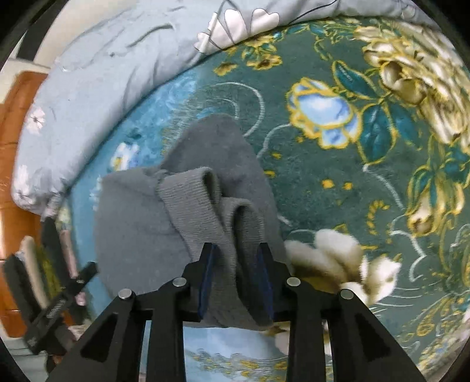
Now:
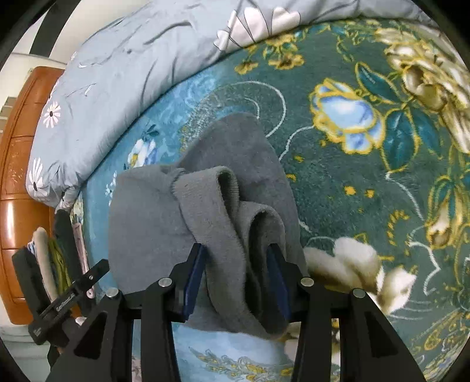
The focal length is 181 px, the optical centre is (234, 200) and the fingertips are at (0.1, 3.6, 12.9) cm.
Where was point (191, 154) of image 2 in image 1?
[171, 156]
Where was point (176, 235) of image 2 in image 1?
[164, 235]
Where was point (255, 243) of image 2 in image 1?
[237, 238]
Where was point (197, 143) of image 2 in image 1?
[177, 145]
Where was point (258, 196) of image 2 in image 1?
[236, 193]
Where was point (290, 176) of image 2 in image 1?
[268, 172]
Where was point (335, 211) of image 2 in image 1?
[313, 204]
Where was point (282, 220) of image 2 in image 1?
[261, 214]
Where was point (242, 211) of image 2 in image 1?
[223, 208]
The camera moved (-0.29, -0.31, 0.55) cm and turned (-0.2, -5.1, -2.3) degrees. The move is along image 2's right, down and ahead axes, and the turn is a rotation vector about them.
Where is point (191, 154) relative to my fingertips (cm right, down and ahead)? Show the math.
Match in image 1: (171, 156)
Lens distortion: small
Corrected for the turn = (171, 156) rotated by (0.2, 5.1, 2.3) degrees = (190, 154)
Disparity in x = 190 - 191 = -1 px, too small to triangulate
Depth ≈ 15.1 cm
Right of the camera ≈ -3.8 cm
Down from the camera ≈ -4.0 cm
Offset = (right, down, depth) - fingertips = (-3.8, -4.0, 15.1) - (0.1, 3.6, 12.9) = (-3.9, -7.6, 2.2) cm
Would closing now pinch that exact spot? no
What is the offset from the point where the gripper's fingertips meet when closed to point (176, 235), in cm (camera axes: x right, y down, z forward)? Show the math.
Match in image 1: (164, 235)
Lens distortion: small
Corrected for the turn = (164, 235) rotated by (0.2, 5.1, 2.3) degrees = (181, 231)
Disparity in x = 181 - 176 = 5 px, too small to triangulate
Depth ≈ 13.2 cm
Right of the camera ≈ -4.4 cm
Down from the camera ≈ 2.7 cm
Offset = (right, down, depth) - fingertips = (-4.4, 2.7, 13.2) - (0.1, 3.6, 12.9) = (-4.5, -0.9, 0.3) cm
Would closing now pinch that exact spot? maybe
